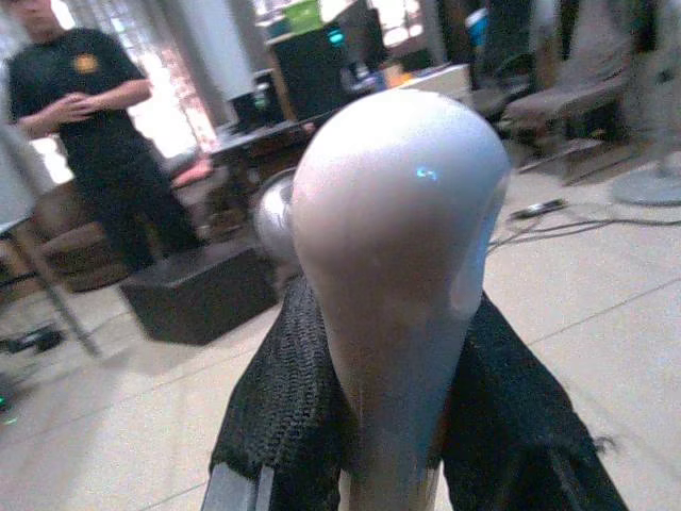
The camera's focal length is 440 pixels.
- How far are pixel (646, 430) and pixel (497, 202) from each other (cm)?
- 108.0 centimetres.
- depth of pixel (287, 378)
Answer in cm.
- 6.2 centimetres.
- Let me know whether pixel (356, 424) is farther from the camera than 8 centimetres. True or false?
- False.
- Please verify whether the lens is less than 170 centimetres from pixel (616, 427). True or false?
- True.
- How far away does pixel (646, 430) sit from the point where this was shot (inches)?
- 35.1 inches.
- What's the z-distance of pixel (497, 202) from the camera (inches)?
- 2.6 inches.
